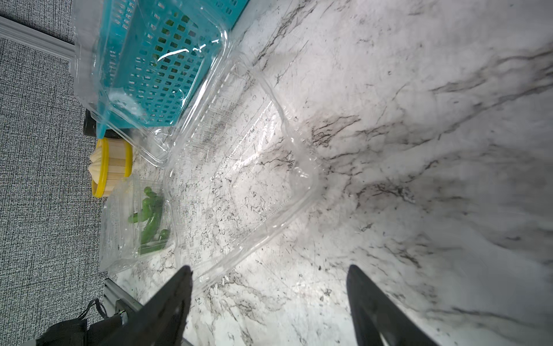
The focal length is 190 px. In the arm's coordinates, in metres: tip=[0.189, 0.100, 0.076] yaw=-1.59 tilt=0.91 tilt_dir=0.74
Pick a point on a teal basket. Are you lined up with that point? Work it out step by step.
Teal basket: at (158, 43)
Going straight down, the gripper lands at: (330, 251)
Gap right in the image ≈ -0.164 m
Gap up in the image ≈ 0.200 m
Image right, in the arm's axes = (cos(yaw), sin(yaw)) = (cos(-1.59), sin(-1.59)) = (-0.019, -1.000)
Image up, in the arm's axes = (-sin(yaw), cos(yaw)) = (1.000, -0.019)
Move = gap right × image right + gap up × image up = -0.164 × (-0.019, -1.000) + 0.200 × (1.000, -0.019) = (0.203, 0.160) m
New position = tip + move = (0.189, 0.100) + (0.203, 0.160) = (0.392, 0.260) m
Length of the move = √(0.203² + 0.160²) = 0.258 m
Lined up (within 0.02 m)? 0.258 ≥ 0.02, so no
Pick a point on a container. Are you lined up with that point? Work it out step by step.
Container: at (135, 228)
Going straight down, the gripper lands at: (330, 251)
Gap right in the image ≈ -0.318 m
Gap up in the image ≈ -0.012 m, ignoring height (the point only appears above the landing spot because of the viewpoint)
Image right, in the arm's axes = (cos(yaw), sin(yaw)) = (cos(-1.59), sin(-1.59)) = (-0.019, -1.000)
Image up, in the arm's axes = (-sin(yaw), cos(yaw)) = (1.000, -0.019)
Move = gap right × image right + gap up × image up = -0.318 × (-0.019, -1.000) + (-0.012) × (1.000, -0.019) = (-0.006, 0.318) m
New position = tip + move = (0.189, 0.100) + (-0.006, 0.318) = (0.183, 0.418) m
Length of the move = √((-0.006)² + 0.318²) = 0.318 m
Lined up (within 0.02 m)? 0.318 ≥ 0.02, so no
